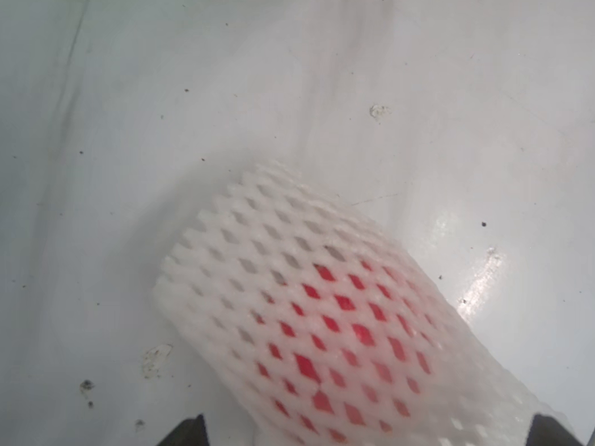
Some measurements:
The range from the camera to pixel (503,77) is 187 mm.
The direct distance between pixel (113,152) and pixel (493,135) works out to 174 mm.
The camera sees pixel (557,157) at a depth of 182 mm.
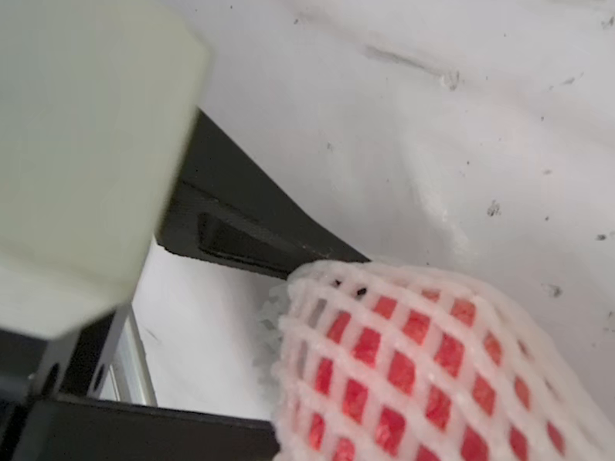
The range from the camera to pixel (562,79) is 146 mm.
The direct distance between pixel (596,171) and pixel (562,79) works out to 29 mm.
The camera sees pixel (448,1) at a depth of 179 mm.
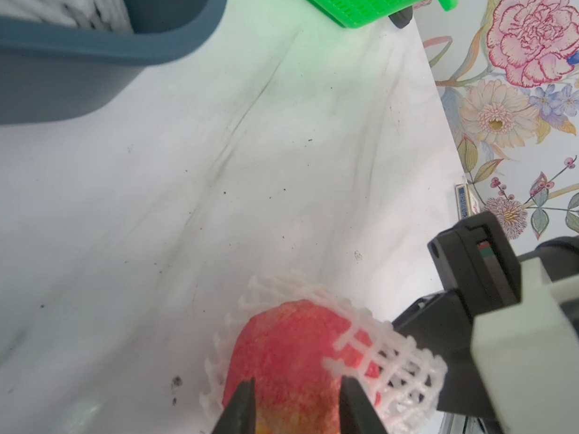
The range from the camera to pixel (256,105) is 196 mm.
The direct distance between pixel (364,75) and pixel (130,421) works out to 335 mm.
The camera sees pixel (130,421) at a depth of 113 mm.
